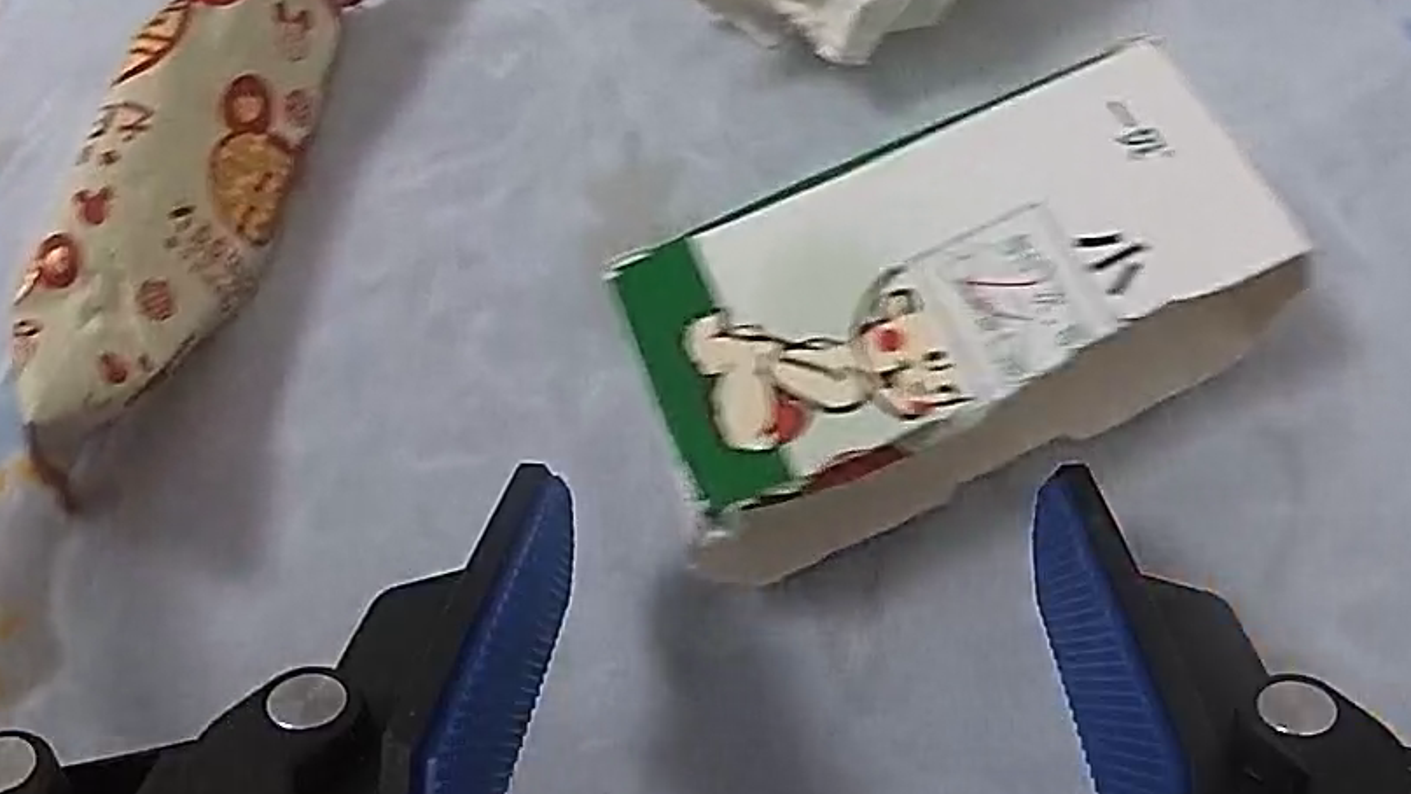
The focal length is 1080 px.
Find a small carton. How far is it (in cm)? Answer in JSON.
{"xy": [1034, 268], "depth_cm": 12.3}
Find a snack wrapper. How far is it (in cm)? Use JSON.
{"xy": [149, 252], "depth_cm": 14.7}
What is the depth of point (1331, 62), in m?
0.165
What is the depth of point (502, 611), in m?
0.092
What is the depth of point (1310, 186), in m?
0.153
